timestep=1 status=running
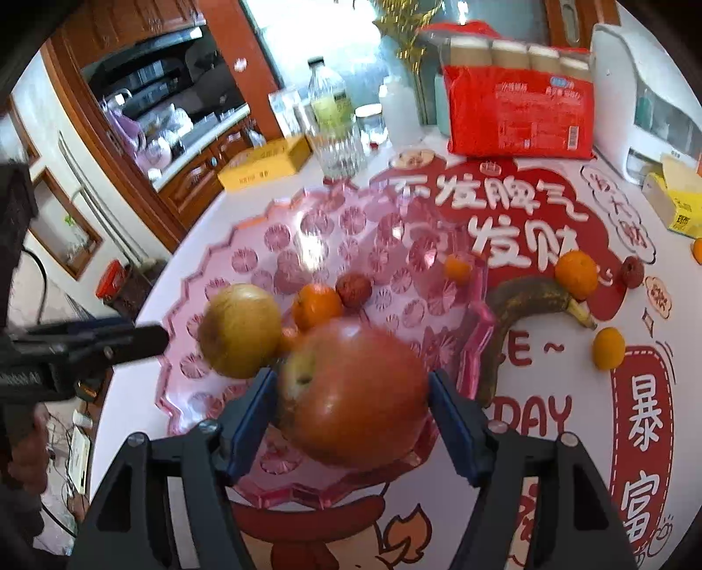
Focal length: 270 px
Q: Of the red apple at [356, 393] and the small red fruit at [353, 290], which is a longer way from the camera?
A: the small red fruit
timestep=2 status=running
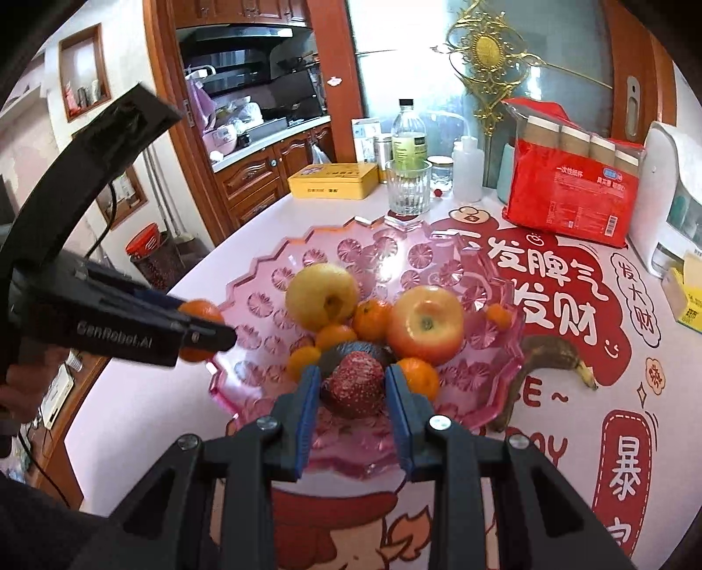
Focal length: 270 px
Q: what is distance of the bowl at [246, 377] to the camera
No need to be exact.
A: 21 cm
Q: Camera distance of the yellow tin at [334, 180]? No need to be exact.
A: 51 cm
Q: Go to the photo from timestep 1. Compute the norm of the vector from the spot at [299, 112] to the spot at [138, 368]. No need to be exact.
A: 54 cm
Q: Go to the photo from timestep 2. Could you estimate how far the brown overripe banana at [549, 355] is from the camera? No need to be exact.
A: 20 cm
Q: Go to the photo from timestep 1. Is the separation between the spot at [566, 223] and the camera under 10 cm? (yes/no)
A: no
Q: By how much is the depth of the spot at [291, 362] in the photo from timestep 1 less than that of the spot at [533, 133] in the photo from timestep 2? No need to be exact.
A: 16 cm
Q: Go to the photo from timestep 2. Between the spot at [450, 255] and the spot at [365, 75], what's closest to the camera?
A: the spot at [450, 255]
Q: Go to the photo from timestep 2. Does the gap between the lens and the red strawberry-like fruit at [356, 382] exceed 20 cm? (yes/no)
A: no
